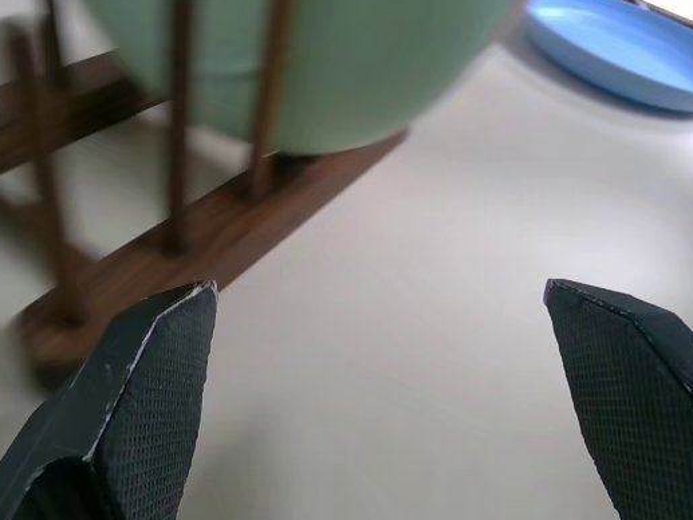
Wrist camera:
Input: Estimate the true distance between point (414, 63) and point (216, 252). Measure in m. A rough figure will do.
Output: ~0.08 m.
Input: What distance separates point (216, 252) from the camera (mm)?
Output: ~169 mm.
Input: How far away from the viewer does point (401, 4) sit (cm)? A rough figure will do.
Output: ~14 cm.
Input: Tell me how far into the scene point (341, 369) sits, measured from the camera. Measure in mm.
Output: ~168 mm.
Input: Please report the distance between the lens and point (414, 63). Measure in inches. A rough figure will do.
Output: ~6 in.
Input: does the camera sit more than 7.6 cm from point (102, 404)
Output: No.
